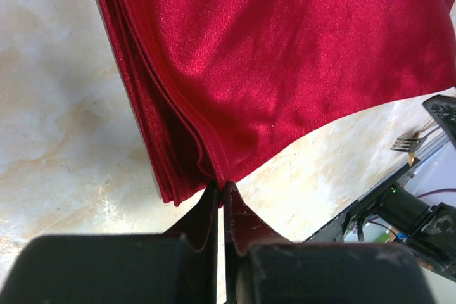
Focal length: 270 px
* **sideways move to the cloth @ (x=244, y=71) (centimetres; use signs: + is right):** 1.1
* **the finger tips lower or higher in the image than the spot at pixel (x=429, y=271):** higher
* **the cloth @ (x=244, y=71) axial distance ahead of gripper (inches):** 1.3
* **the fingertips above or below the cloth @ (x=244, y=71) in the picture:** below
